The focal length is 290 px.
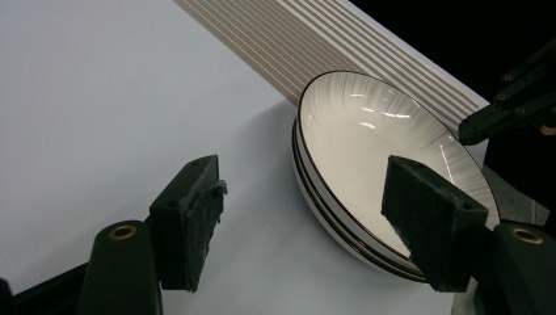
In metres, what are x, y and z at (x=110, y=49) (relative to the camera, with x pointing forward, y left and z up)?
(0.243, 0.144, 0.093)

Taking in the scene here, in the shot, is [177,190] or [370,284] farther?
[370,284]

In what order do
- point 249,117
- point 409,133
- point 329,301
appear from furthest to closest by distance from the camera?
point 409,133
point 249,117
point 329,301

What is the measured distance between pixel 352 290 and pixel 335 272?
0.055 ft

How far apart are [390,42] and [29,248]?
19.58 inches

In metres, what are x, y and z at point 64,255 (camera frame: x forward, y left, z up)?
(0.151, 0.114, -0.052)

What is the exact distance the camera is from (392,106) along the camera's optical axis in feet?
0.92

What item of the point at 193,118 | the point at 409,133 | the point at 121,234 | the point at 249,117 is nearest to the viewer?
the point at 121,234

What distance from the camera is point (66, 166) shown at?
0.18 metres

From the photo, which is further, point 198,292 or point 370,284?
point 370,284

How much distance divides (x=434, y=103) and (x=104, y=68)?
0.40 metres

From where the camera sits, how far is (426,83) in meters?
0.42

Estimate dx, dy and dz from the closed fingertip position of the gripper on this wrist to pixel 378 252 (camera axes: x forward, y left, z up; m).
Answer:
(0.056, -0.050, -0.049)

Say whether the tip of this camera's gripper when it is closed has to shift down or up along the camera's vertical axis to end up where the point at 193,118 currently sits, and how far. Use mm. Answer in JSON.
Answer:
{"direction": "up", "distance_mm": 39}

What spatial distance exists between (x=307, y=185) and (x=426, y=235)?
0.372 ft

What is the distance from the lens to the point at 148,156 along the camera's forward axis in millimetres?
200

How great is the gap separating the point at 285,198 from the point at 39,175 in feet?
0.52

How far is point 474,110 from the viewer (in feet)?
1.39

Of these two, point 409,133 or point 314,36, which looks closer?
point 409,133

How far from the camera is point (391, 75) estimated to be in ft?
1.30

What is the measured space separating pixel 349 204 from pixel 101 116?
0.20m

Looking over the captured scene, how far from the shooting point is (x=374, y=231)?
0.694 ft

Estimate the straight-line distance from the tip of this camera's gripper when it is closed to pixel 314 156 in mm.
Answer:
121

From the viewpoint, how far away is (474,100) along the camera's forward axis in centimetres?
44.3

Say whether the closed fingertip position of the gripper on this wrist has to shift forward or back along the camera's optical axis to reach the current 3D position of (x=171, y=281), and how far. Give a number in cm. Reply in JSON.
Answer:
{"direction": "back", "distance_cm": 4.2}

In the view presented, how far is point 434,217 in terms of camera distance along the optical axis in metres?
0.08

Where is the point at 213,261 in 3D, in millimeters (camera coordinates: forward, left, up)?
(176, 40, -64)
